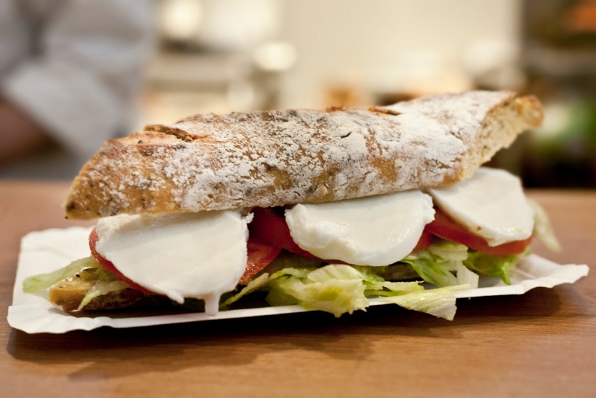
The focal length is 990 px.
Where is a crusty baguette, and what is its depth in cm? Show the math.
Pixel: (296, 154)
Opposite edges: (73, 184), (539, 121)
Size in pixels = √((539 - 73)² + (184 - 121)²) = 470 px
Actual size ≈ 17.8 cm
Distance from the camera = focal length · actual size / size in pixels = 990 · 17.8 / 470 = 37.5 cm
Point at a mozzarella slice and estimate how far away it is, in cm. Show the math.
Pixel: (178, 252)
Opposite edges: (97, 243), (245, 261)
Size in pixels = √((245 - 97)² + (261 - 243)²) = 149 px
Actual size ≈ 5.2 cm
Distance from the camera = focal length · actual size / size in pixels = 990 · 5.2 / 149 = 34.6 cm
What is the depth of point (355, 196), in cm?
38.0
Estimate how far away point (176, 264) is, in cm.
34.1
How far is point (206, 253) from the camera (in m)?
0.34
